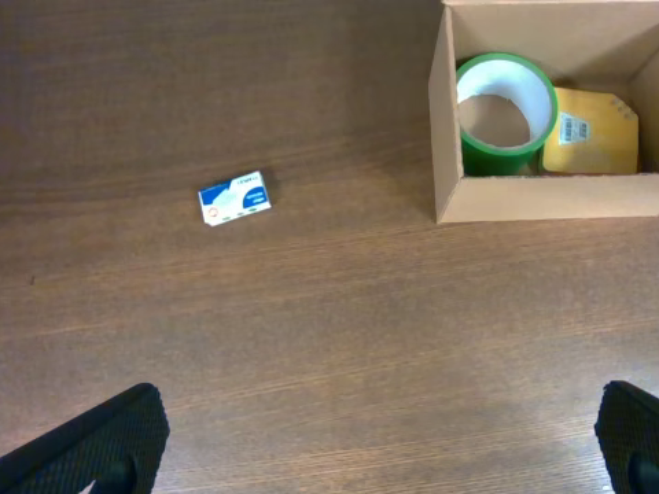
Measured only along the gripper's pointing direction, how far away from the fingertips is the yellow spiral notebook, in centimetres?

30.9 centimetres

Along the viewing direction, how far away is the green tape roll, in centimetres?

37.5 centimetres

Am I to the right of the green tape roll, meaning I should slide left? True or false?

False

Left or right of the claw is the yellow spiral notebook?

Right

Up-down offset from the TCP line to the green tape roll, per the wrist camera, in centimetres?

Up 3.9 centimetres

